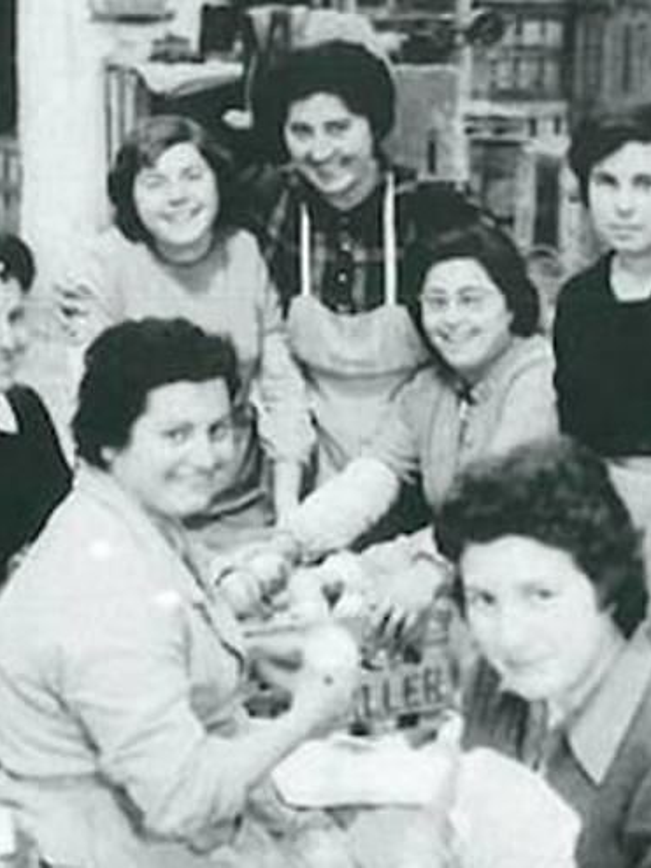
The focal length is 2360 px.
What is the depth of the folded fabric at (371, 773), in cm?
365.4
